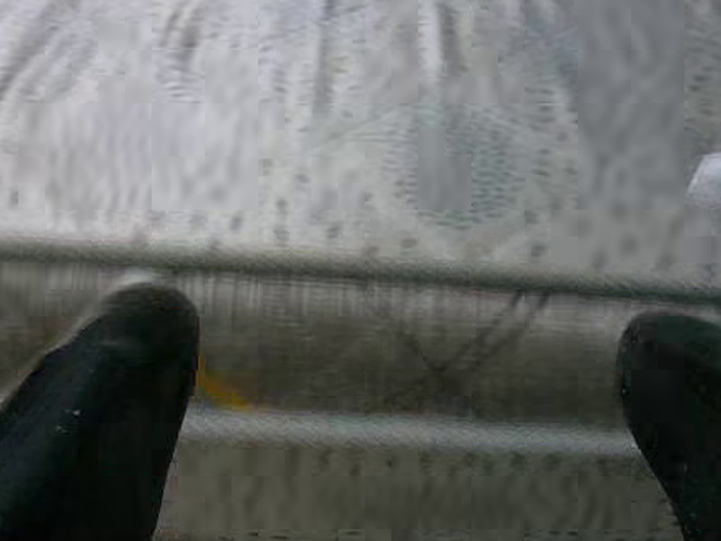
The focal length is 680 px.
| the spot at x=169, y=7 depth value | 416 mm |
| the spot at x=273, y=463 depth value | 297 mm |
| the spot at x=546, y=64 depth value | 393 mm |
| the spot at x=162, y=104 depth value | 340 mm |
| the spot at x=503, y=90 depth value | 368 mm |
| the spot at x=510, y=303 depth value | 265 mm |
